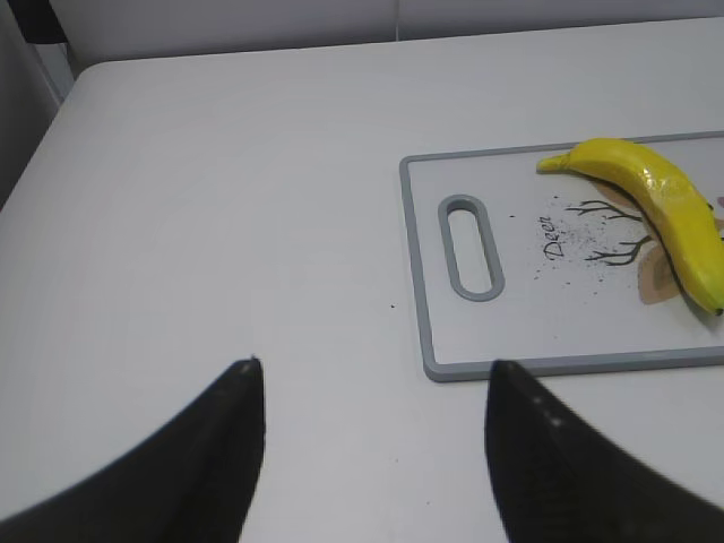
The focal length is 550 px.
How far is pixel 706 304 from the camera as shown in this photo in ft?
1.21

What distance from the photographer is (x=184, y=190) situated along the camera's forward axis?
20.09 inches

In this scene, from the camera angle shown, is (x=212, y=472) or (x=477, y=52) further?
(x=477, y=52)

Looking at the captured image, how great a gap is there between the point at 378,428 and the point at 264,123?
344 mm

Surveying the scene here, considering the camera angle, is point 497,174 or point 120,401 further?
point 497,174

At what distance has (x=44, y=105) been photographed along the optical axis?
685 mm

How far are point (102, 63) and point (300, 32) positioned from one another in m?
0.24

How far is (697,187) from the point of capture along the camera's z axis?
0.47m

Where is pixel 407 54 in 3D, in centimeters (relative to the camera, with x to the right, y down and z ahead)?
(4.9, -22.9, 63.7)

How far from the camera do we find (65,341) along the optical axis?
41.2cm

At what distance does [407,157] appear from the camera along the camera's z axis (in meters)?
0.51

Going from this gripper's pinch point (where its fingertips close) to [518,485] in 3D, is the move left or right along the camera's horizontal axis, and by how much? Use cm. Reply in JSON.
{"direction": "right", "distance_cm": 2.5}

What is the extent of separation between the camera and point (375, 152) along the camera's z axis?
0.53 meters

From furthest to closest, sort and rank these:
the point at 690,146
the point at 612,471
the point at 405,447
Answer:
1. the point at 690,146
2. the point at 405,447
3. the point at 612,471

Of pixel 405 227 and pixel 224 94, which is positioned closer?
pixel 405 227

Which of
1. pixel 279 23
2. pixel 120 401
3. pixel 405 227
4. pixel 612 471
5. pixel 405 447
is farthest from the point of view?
pixel 279 23

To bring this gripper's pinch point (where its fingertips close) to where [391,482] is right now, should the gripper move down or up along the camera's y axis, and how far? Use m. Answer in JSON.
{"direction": "down", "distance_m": 0.103}

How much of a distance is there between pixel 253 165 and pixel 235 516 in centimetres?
45.5

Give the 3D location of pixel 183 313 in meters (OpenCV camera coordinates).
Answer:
(-0.137, 0.044, 0.421)

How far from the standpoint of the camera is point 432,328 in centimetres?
39.4

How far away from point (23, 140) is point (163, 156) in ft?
0.72

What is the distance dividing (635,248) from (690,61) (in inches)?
11.53

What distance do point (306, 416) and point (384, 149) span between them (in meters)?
0.27

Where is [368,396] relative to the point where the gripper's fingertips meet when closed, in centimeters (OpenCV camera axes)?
(0.0, 6.1, 24.8)

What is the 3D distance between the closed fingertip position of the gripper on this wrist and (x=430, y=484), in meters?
0.24

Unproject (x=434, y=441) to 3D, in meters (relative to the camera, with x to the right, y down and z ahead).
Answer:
(0.043, 0.116, 0.346)

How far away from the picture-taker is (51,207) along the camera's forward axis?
0.51 m
